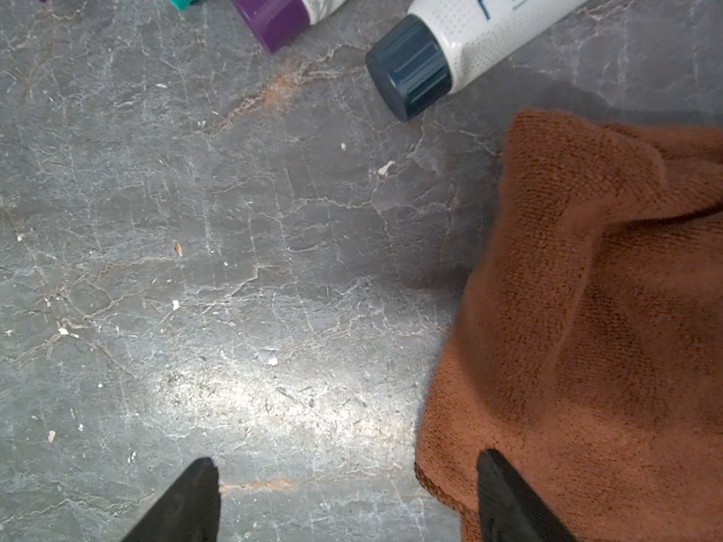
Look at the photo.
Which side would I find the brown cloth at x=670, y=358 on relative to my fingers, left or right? Right
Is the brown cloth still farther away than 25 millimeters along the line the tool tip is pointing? Yep
